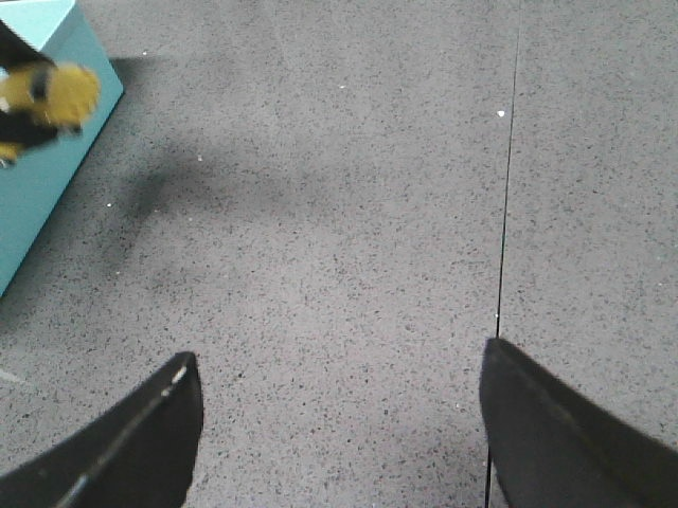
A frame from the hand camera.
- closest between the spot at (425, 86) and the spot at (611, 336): the spot at (611, 336)
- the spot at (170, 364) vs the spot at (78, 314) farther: the spot at (78, 314)
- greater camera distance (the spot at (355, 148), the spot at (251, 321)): the spot at (355, 148)
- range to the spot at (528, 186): 15.4 in
